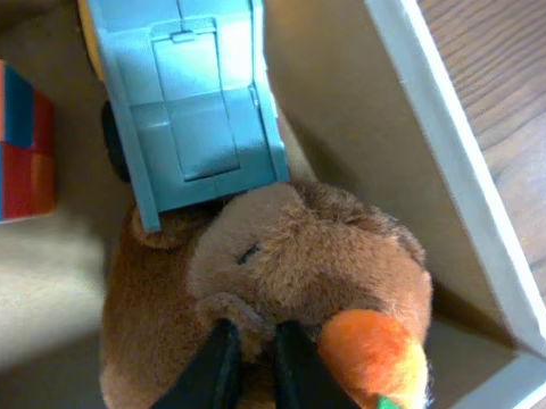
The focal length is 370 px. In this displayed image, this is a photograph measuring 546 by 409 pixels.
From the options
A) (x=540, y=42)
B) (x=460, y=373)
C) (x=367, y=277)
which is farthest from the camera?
(x=540, y=42)

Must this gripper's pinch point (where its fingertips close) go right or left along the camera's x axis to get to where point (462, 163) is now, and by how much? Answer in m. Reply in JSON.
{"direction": "right", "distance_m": 0.053}

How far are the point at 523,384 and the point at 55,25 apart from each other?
0.21 meters

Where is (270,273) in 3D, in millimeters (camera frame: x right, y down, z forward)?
(-1, 16, 88)

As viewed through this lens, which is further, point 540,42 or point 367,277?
point 540,42

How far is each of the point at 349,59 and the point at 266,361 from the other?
88 mm

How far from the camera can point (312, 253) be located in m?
0.09

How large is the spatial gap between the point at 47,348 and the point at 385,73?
173mm

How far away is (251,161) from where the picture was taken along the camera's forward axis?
0.11 metres

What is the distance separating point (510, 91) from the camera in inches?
8.74

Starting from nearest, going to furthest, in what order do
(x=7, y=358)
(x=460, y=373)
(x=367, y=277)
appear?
(x=367, y=277) < (x=460, y=373) < (x=7, y=358)

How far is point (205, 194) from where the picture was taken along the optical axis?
10.9 cm

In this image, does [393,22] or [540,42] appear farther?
[540,42]

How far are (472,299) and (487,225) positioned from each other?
0.109 feet

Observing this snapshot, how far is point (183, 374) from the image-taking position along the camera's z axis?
64 mm

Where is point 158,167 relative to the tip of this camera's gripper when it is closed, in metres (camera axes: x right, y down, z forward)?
(-0.027, -0.045, 0.010)

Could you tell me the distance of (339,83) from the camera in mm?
125

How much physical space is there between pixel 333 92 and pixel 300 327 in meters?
0.08

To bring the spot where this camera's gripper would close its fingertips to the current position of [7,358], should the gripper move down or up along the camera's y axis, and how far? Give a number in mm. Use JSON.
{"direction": "down", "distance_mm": 33}

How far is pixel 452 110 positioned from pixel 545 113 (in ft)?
0.62

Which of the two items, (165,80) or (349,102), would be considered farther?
(349,102)

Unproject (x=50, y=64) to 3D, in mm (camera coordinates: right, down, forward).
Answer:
(-97, -61, 154)

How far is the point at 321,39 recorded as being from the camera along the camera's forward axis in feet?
0.39

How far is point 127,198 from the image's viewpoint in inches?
6.48

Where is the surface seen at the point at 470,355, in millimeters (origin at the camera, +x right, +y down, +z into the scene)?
(62, 47, 118)

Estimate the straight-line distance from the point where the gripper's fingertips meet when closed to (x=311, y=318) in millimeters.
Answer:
20

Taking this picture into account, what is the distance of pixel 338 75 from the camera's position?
123 mm
